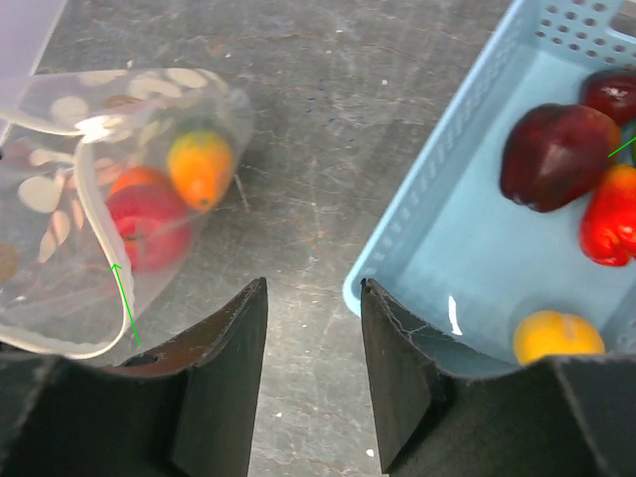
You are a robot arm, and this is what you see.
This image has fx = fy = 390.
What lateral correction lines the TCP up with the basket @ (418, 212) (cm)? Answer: right 9.3cm
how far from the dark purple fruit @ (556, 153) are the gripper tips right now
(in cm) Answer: 23.3cm
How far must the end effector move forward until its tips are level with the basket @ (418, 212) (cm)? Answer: 16.0cm
